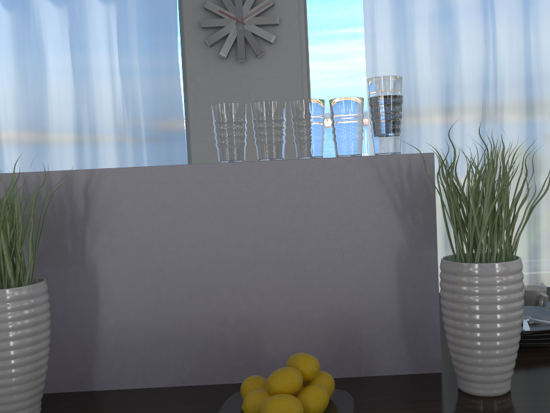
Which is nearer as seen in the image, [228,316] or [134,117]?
[228,316]

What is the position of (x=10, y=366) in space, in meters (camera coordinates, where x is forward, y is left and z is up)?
(1.07, 0.45, -0.27)

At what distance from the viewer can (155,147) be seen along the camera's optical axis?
416cm

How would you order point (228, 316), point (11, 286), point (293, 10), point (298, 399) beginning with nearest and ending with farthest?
point (298, 399)
point (11, 286)
point (228, 316)
point (293, 10)

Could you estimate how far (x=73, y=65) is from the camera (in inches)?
162

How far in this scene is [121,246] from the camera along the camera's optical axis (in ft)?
4.07

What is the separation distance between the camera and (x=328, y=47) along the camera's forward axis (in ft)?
14.2

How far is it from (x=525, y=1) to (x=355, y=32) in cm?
114

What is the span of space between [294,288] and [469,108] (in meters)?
3.26

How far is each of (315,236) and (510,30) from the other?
3446 millimetres

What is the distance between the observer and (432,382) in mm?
1186

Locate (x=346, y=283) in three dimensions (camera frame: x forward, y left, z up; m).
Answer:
(1.24, -0.15, -0.15)

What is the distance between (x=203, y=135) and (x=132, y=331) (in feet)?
9.64

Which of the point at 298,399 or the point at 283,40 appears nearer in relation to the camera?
the point at 298,399

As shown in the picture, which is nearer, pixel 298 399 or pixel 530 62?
pixel 298 399

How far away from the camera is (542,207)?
418cm

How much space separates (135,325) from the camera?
125cm

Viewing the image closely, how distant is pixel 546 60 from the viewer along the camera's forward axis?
4.11 meters

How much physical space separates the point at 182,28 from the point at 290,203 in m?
3.38

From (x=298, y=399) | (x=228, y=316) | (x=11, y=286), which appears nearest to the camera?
(x=298, y=399)

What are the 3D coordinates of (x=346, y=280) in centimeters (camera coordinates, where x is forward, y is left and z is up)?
(124, -14, -15)

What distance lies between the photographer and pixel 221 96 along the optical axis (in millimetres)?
4074

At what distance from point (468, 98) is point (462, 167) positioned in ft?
1.54
